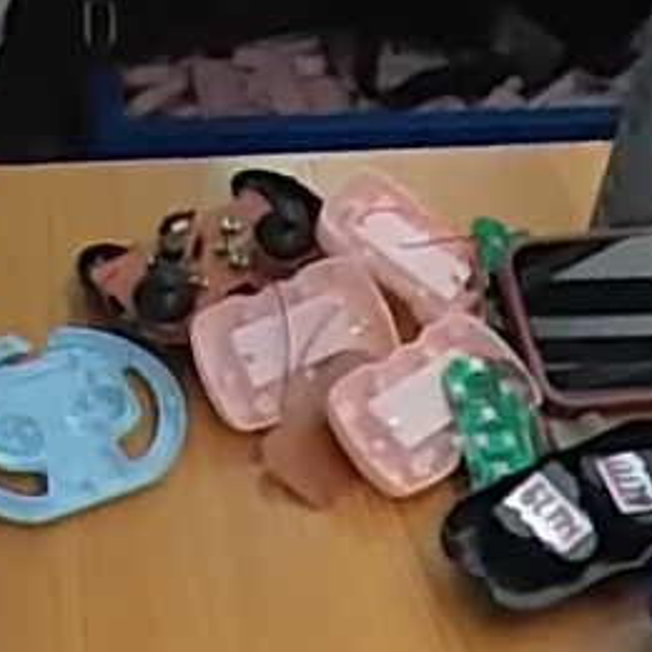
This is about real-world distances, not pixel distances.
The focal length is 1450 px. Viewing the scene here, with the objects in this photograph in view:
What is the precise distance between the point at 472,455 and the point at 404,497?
32 millimetres

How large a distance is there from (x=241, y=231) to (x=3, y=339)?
0.392 ft

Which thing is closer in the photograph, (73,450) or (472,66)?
(73,450)

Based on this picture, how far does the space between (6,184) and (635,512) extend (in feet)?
1.103

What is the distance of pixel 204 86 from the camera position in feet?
4.439

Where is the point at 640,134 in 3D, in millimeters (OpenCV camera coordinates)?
(134, -82, 634)

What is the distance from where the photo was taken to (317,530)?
577 mm

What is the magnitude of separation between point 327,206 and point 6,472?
196mm

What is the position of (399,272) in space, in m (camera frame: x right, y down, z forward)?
(0.032, -0.024, 0.641)

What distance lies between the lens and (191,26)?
145.8 cm

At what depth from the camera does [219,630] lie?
548mm

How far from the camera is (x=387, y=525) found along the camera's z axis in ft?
1.912

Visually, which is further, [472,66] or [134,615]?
[472,66]

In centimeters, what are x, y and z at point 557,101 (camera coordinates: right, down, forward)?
(22.1, -21.5, 141.0)

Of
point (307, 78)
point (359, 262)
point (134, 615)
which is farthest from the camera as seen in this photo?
point (307, 78)

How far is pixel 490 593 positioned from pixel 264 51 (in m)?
0.888

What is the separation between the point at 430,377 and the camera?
607 millimetres

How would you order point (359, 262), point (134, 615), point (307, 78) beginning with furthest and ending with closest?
point (307, 78) > point (359, 262) > point (134, 615)

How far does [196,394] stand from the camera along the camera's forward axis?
0.613 metres

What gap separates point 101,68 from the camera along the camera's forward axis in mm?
1354

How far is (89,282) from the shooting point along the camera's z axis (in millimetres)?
636

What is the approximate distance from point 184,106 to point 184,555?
33.58 inches

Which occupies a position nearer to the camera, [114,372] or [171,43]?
[114,372]
